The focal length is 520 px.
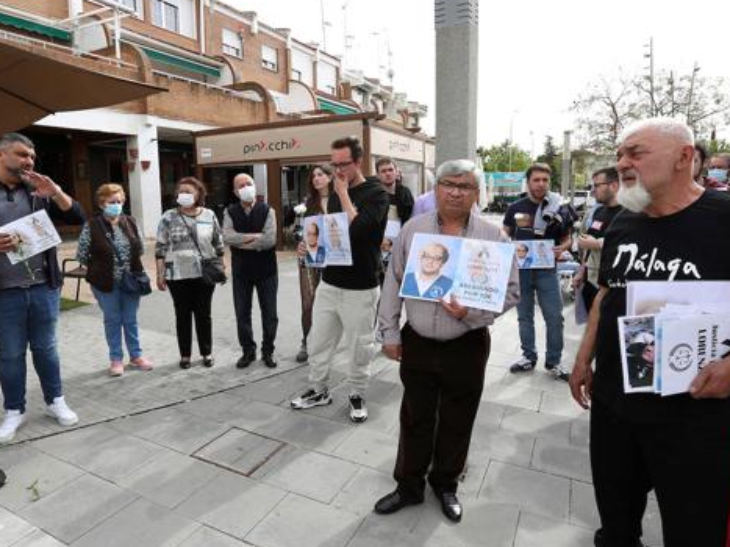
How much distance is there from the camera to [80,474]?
3148 millimetres

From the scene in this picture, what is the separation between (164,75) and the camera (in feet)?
54.1

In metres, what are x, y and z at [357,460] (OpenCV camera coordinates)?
(-0.06, 1.23, 3.46)

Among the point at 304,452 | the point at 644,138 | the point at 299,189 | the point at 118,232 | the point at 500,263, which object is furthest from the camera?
the point at 299,189

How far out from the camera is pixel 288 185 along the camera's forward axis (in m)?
25.4

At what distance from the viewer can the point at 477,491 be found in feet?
10.3

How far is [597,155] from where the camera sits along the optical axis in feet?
96.1

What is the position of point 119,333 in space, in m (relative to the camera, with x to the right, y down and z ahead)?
(-2.47, 0.61, 5.01)

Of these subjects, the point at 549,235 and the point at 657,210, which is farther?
the point at 549,235

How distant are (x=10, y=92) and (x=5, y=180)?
8.39ft

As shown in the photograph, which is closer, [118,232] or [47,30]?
[118,232]

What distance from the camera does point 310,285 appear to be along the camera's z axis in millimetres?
5648

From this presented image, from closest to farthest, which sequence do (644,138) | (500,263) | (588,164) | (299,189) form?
(644,138)
(500,263)
(299,189)
(588,164)

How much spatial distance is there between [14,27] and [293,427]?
18.4 metres

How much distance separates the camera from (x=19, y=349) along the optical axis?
11.4 feet

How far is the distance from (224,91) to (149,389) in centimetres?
1646

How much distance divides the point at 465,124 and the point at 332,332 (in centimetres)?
293

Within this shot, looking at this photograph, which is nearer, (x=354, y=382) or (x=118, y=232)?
(x=354, y=382)

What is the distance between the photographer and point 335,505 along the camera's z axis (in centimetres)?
294

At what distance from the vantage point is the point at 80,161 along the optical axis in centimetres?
1765

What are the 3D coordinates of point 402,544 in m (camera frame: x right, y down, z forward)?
(0.18, 1.35, 2.63)

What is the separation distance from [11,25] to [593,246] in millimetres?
18825

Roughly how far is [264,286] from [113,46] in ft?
51.0
